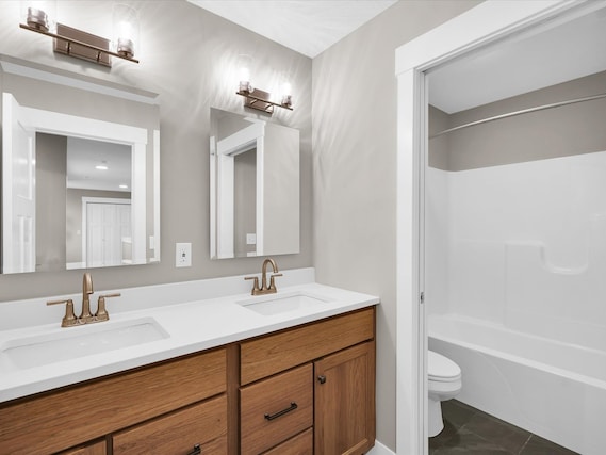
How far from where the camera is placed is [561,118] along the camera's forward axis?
220cm

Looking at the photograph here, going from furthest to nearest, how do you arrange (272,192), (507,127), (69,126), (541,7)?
(507,127) > (272,192) > (69,126) > (541,7)

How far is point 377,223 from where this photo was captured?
1.71 metres

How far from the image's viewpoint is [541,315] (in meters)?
2.31

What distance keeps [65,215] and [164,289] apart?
518mm

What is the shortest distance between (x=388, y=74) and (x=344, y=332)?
136 centimetres

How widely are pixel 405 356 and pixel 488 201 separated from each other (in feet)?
5.66

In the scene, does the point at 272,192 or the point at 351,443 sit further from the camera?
the point at 272,192

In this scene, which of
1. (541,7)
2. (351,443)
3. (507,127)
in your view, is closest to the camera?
(541,7)

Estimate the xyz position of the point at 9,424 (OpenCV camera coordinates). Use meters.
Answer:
(-0.72, 0.48, 0.77)

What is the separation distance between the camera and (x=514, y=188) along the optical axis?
247cm

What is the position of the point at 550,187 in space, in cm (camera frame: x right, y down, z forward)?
(184, -30, 229)

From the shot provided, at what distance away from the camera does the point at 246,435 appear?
3.88 feet

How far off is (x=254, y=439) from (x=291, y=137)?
1.61m

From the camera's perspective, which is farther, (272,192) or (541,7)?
(272,192)

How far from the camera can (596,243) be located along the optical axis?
205 centimetres

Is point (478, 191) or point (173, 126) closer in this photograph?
point (173, 126)

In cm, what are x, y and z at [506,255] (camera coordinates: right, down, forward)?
(165, 22, 250)

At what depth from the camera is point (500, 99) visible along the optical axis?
7.96 feet

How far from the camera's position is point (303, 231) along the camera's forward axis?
2.10 meters

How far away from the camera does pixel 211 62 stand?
1.71 metres

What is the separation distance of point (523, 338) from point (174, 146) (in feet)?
9.17

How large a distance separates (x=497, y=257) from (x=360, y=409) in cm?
176
